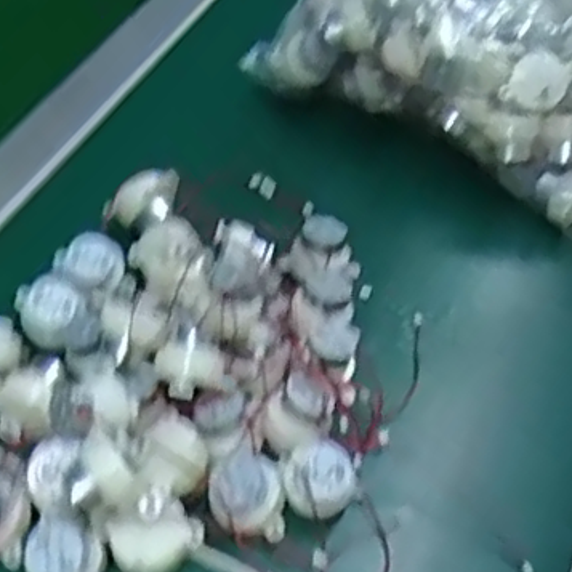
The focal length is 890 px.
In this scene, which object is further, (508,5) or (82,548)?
(508,5)

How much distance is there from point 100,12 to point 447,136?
0.526 metres

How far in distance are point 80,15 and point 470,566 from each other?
74.1 cm

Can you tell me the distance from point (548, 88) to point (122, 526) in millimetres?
330

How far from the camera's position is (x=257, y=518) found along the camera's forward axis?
391 millimetres

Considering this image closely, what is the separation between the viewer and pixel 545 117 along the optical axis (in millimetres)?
510

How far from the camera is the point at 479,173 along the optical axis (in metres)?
0.550

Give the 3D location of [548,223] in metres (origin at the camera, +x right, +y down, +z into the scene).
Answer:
(0.158, -0.038, 0.536)

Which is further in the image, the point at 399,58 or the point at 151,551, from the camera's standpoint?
the point at 399,58

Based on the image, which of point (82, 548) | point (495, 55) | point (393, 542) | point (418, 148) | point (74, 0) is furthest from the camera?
point (74, 0)

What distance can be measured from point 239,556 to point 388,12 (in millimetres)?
313

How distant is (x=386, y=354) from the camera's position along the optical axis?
45.4 cm

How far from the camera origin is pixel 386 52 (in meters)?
0.520

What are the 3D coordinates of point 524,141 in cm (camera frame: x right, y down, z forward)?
(13.4, -8.1, 50.0)

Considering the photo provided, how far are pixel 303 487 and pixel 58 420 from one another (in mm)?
112

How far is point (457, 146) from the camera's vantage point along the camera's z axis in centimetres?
54.3

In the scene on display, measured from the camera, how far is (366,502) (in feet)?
1.337

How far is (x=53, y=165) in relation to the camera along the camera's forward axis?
1.823 ft

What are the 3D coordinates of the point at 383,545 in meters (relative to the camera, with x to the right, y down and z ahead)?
(0.044, 0.117, 0.396)

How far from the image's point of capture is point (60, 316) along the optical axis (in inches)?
17.21

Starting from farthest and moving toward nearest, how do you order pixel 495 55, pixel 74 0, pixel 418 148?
pixel 74 0 > pixel 418 148 > pixel 495 55

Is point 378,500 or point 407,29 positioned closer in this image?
point 378,500
